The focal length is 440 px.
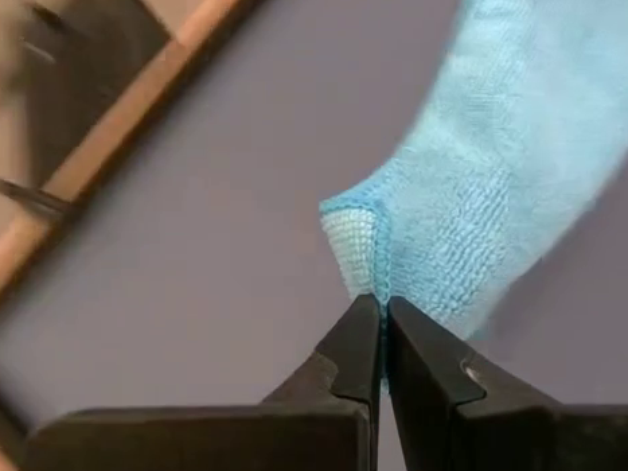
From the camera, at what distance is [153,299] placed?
1.153ft

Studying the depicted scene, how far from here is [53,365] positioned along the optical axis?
14.18 inches

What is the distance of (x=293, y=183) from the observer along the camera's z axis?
1.131 feet

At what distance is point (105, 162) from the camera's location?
37.9 cm

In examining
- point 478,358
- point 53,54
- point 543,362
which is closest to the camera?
point 478,358

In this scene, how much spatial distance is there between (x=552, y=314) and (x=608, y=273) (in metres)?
0.047

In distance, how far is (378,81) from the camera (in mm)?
347

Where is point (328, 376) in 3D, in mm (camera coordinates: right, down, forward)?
(2, 21, 65)

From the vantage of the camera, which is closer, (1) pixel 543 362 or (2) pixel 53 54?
(1) pixel 543 362

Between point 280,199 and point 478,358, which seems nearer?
point 478,358

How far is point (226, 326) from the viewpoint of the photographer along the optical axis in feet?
1.093

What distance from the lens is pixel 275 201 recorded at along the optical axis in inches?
13.59

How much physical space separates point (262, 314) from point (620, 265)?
0.254 metres

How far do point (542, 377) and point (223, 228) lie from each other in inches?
10.04

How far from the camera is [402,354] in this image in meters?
0.081

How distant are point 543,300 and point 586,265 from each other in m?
0.038

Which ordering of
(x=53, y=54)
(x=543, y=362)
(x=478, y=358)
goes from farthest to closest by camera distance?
(x=53, y=54) → (x=543, y=362) → (x=478, y=358)

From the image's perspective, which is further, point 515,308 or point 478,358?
point 515,308

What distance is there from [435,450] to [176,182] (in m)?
0.339

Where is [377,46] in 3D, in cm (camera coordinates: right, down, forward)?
(5.2, -15.4, 35.3)

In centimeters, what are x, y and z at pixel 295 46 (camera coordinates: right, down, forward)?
(-1.5, -15.9, 36.9)

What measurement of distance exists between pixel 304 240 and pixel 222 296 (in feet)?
0.252

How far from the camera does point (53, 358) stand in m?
0.362
